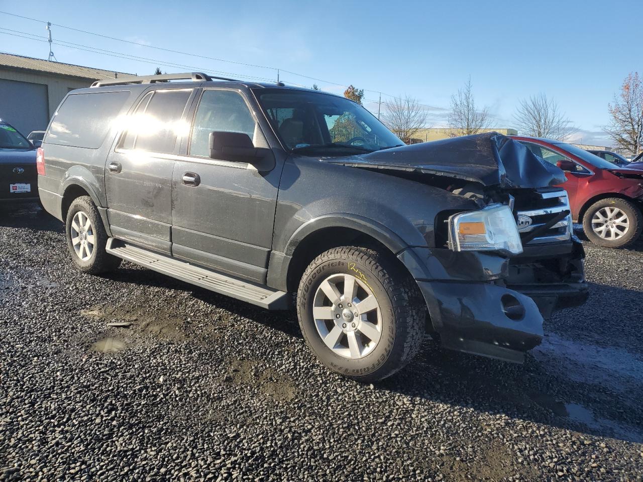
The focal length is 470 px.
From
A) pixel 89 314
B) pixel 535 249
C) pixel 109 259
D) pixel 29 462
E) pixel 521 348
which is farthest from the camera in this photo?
pixel 109 259

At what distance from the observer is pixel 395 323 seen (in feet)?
8.95

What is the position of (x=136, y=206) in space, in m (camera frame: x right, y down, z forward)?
(-1.70, -0.32, 4.29)

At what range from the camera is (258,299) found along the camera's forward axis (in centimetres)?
325

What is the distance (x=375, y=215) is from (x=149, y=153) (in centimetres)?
241

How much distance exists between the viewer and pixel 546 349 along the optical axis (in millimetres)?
3594

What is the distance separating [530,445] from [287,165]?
2250 mm

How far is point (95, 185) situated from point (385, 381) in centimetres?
353

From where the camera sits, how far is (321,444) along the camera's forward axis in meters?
2.36

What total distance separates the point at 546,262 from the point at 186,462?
8.63 ft

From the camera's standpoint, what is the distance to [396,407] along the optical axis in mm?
2736

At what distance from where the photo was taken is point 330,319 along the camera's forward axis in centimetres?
308

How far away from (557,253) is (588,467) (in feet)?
4.85

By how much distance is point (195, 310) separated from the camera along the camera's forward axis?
4.12 metres

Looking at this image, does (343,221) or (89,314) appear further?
(89,314)

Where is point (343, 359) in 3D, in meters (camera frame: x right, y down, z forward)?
(0.14, 0.76, 2.99)

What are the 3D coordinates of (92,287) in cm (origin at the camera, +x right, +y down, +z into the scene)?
(-229, 47, 466)

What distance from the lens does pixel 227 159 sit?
3.26 metres

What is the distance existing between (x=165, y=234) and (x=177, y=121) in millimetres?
991

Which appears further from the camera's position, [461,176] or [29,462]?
[461,176]

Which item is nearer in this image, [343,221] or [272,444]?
[272,444]

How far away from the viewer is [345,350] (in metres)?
3.01

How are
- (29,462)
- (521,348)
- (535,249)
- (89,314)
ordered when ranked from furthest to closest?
1. (89,314)
2. (535,249)
3. (521,348)
4. (29,462)
